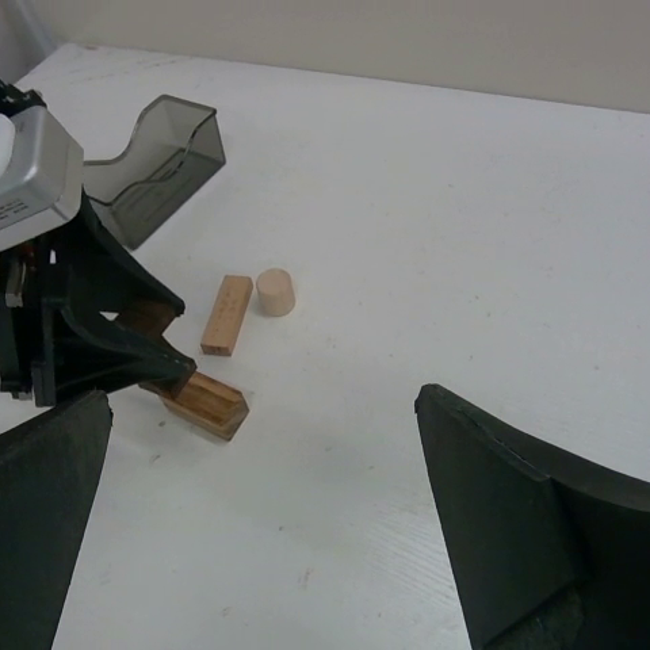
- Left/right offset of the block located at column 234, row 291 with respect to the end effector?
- Left 3.4 cm
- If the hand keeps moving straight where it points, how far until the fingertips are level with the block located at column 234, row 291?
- 23.9 cm
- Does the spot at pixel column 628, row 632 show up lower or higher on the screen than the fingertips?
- Lower
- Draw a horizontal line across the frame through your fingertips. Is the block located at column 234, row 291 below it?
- No
